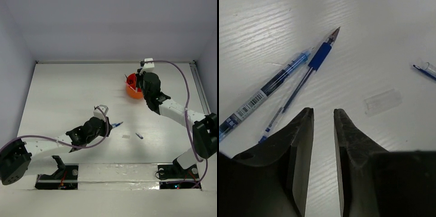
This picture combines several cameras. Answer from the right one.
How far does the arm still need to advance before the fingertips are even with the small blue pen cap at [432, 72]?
102 millimetres.

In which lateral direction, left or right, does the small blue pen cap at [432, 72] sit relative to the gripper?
Right.

